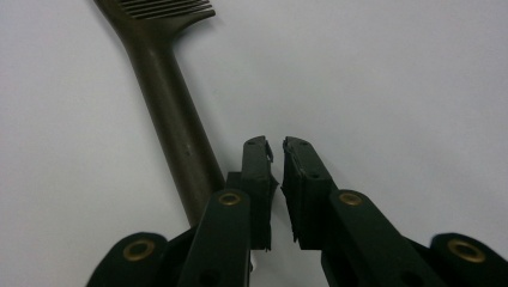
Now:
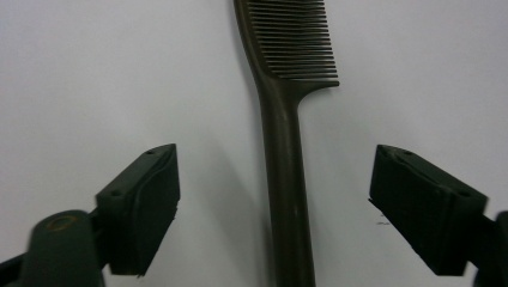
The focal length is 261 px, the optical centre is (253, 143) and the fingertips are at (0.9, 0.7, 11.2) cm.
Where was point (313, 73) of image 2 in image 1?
[181, 8]
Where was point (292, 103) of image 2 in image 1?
[164, 42]
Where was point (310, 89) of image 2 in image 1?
[183, 24]
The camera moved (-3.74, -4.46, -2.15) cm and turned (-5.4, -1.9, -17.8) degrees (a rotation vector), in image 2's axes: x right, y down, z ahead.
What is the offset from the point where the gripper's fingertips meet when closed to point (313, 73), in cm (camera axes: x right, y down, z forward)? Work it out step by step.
In image 1: (181, 8)
Lens distortion: small
Without the rotation = (181, 8) rotated by (5.4, 1.9, 17.8) degrees = (237, -39)
Disparity in y = -39 - 73 = -112 px
Pixels from centre = -39 - 143 = -182 px
Depth = (focal length * move down - pixels from centre * move ahead) / disparity = (261 * (-4.46) - (-182) * (-2.15)) / (-112) = (-1164.06 - 391.3) / (-112) = -1555.36 / (-112) = 13.9 cm
Right of the camera = (x - centre x) * depth / focal length = (313 - 253) * 13.9 / 261 = 3.2 cm
Down from the camera = (y - centre y) * depth / focal length = (73 - 143) * 13.9 / 261 = -3.7 cm
Offset = (right, down, depth) - fingertips = (3.2, -3.7, 13.9) - (0.9, 0.7, 11.2) = (2.3, -4.4, 2.7) cm
Between the fingers? no
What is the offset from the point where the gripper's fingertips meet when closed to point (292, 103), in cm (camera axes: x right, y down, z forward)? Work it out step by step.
In image 1: (164, 42)
Lens distortion: small
Without the rotation = (164, 42) rotated by (5.4, 1.9, 17.8) degrees = (210, -8)
Disparity in y = -8 - 103 = -111 px
Pixels from centre = -8 - 143 = -151 px
Depth = (focal length * move down - pixels from centre * move ahead) / disparity = (261 * (-4.46) - (-151) * (-2.15)) / (-111) = (-1164.06 - 324.65) / (-111) = -1488.71 / (-111) = 13.4 cm
Right of the camera = (x - centre x) * depth / focal length = (292 - 253) * 13.4 / 261 = 2.0 cm
Down from the camera = (y - centre y) * depth / focal length = (103 - 143) * 13.4 / 261 = -2.1 cm
Offset = (right, down, depth) - fingertips = (2.0, -2.1, 13.4) - (0.9, 0.7, 11.2) = (1.1, -2.8, 2.2) cm
Between the fingers? no
